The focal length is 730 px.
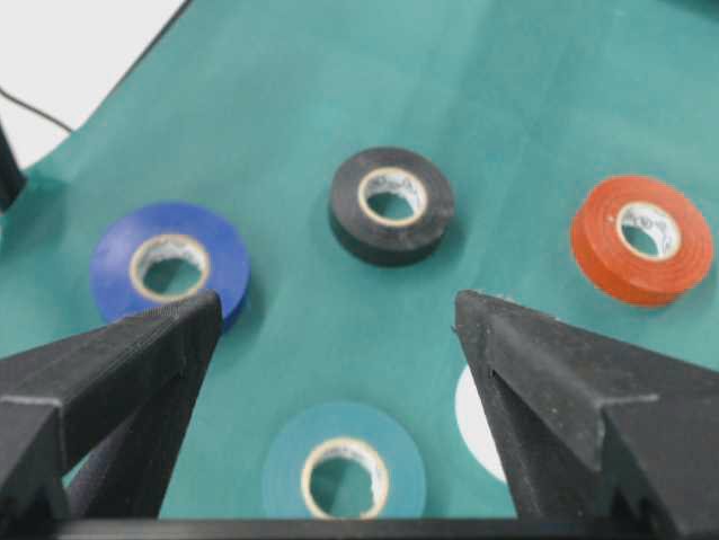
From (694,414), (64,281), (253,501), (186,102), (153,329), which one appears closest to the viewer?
(694,414)

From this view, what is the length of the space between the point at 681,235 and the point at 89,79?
1.121 ft

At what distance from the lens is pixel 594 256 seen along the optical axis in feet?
1.251

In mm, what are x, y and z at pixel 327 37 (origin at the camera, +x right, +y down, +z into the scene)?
(-20, -146, 461)

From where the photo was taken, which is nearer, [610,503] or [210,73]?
[610,503]

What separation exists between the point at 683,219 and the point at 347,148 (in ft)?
0.620

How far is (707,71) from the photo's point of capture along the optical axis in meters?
0.493

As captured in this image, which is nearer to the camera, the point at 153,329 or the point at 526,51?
the point at 153,329

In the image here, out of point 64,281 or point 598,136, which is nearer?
point 64,281

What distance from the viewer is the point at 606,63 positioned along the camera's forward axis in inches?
19.05

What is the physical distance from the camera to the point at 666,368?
0.099 m

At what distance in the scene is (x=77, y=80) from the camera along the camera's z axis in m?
0.420

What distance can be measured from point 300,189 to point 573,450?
315mm

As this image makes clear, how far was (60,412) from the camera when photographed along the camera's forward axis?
3.35 inches

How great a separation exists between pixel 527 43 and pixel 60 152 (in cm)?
29.9

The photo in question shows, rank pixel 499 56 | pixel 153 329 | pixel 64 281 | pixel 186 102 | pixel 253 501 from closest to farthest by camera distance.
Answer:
pixel 153 329 < pixel 253 501 < pixel 64 281 < pixel 186 102 < pixel 499 56

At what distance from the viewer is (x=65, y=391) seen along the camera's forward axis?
3.58 inches

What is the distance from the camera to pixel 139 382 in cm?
10.9

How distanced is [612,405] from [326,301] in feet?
0.922

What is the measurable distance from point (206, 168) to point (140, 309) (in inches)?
3.93

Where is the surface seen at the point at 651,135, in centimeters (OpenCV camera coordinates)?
(18.1, -8.3, 45.5)

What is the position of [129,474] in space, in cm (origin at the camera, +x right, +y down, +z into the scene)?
(-3.8, 3.3, 11.9)

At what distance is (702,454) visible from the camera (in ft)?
0.258
